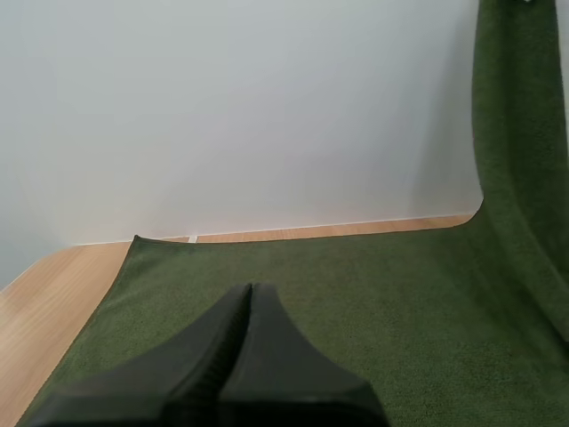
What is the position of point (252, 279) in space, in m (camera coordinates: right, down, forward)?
(-0.043, 0.077, 0.392)

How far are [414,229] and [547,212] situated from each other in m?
0.151

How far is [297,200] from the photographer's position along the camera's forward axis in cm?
48.6

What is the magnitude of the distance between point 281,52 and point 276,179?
0.520 ft

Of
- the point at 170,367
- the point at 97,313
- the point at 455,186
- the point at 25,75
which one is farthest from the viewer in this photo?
the point at 455,186

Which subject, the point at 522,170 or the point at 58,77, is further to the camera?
the point at 58,77

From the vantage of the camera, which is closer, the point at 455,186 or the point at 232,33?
the point at 232,33

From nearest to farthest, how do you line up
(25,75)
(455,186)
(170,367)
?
(170,367), (25,75), (455,186)

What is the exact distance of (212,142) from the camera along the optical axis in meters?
0.444

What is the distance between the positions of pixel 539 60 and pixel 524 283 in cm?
22.6

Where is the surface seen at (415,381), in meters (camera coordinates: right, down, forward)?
(0.095, 0.129, 0.260)

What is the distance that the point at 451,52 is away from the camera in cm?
40.2

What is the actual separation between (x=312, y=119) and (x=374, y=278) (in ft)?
0.683

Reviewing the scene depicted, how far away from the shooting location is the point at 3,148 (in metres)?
0.440

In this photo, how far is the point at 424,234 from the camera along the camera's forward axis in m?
0.452

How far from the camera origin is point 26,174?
458mm

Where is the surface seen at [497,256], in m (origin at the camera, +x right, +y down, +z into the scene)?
(0.233, 0.050, 0.387)

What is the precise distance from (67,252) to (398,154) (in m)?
0.488

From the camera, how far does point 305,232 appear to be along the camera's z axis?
1.602 ft

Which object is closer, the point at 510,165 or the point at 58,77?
the point at 510,165

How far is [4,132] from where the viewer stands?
1.415 ft

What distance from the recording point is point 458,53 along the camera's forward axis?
403 mm

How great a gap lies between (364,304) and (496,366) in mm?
119
